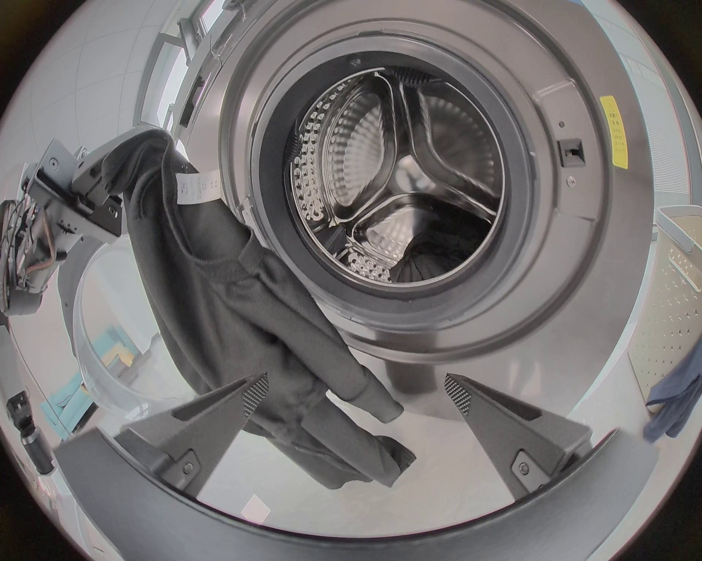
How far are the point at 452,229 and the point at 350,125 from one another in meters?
0.35

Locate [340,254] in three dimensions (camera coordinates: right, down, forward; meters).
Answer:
(-0.029, -0.070, 0.517)

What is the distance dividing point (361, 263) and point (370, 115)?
38.1 cm

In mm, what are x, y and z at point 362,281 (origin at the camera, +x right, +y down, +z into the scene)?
(19, 4, 325)

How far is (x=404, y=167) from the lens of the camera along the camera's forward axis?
371mm

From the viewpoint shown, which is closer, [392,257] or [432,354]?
[432,354]

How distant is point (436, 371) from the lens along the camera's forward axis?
255mm

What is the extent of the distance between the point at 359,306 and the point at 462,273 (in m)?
0.15

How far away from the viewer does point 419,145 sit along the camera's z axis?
33.2 centimetres

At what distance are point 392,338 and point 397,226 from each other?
0.32m

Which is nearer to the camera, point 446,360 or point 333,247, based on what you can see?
point 446,360

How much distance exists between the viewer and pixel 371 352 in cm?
30.3

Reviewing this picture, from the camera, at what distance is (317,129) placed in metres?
0.39

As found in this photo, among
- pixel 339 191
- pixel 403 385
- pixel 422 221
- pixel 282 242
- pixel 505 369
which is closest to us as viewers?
pixel 505 369

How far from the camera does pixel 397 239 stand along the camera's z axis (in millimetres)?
508

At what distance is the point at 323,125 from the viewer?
15.11 inches

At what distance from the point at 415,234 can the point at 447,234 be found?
90 millimetres

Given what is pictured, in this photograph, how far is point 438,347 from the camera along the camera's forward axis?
23.4 centimetres

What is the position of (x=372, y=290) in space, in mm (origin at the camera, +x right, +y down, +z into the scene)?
(35, 19, 310)

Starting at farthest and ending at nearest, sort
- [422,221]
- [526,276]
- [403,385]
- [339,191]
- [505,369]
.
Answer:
[339,191] → [422,221] → [403,385] → [505,369] → [526,276]

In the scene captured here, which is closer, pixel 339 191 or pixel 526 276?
pixel 526 276

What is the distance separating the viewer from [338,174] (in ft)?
1.58

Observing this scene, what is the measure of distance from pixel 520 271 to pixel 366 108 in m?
0.46
